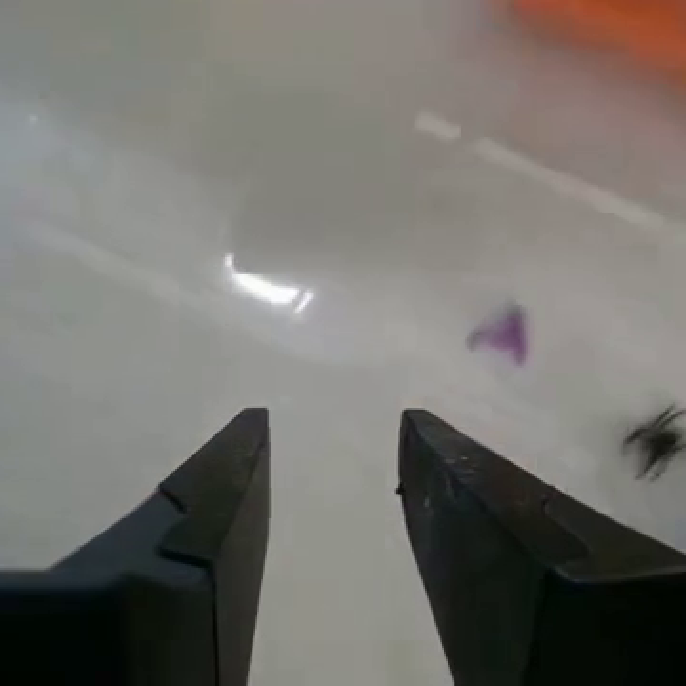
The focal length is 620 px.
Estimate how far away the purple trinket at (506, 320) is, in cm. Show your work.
Physical span ~ 1.9 cm
Opposite edges: (496, 349), (512, 303)
Span in pixels = sqrt((512 - 496)**2 + (349 - 303)**2) = 49 px
Depth = focal length * physical span / span in pixels = 620 * 1.9 / 49 = 24.0 cm
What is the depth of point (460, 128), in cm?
23.3
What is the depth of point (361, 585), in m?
0.289
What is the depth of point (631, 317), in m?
0.246
